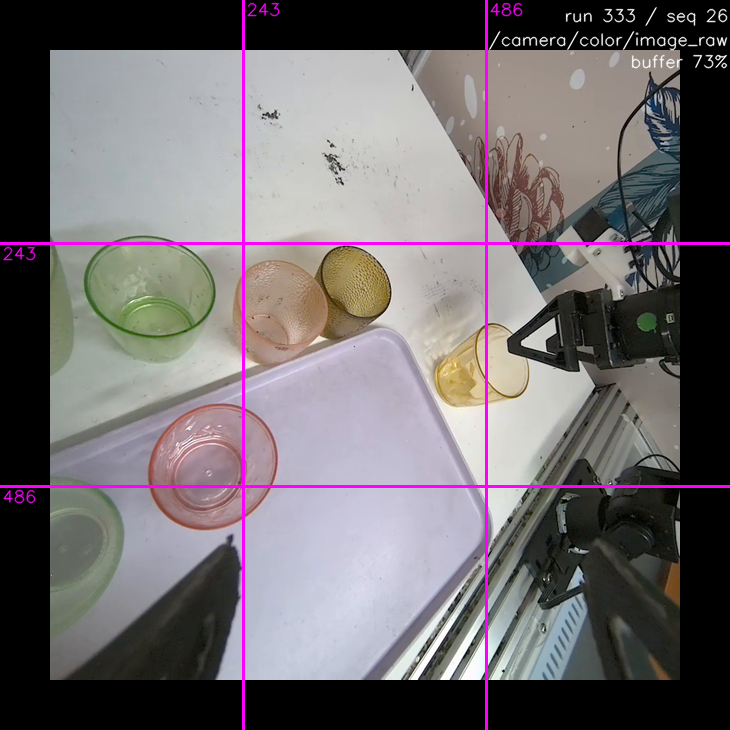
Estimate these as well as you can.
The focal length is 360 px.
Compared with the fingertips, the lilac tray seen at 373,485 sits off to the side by 35 millimetres to the left.
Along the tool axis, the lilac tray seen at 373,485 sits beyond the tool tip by 209 millimetres.
